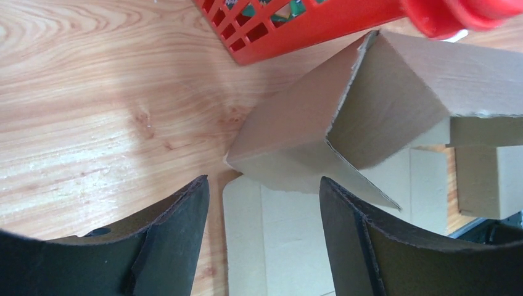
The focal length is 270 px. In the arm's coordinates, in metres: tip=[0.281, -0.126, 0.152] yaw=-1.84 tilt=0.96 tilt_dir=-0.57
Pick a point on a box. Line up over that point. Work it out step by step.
Box: pixel (407, 92)
Spot straight below the gripper: (211, 167)
Offset right in the picture ≈ 0.049 m
Offset up in the picture ≈ 0.045 m
Picture right, in the arm's axes = (cos(yaw), sin(yaw)) = (cos(-1.84), sin(-1.84)) = (-0.266, -0.964)
Picture up, in the arm's axes = (-sin(yaw), cos(yaw)) = (0.964, -0.266)
Move = offset right × picture right + offset up × picture up = 0.049 × (-0.266, -0.964) + 0.045 × (0.964, -0.266) = (0.030, -0.059) m
Goal = tip + move = (0.281, -0.126) + (0.030, -0.059) = (0.311, -0.185) m
Length of the move = √(0.030² + (-0.059)²) = 0.066 m
Already lined up (within 0.02 m)? 0.066 ≥ 0.02, so no
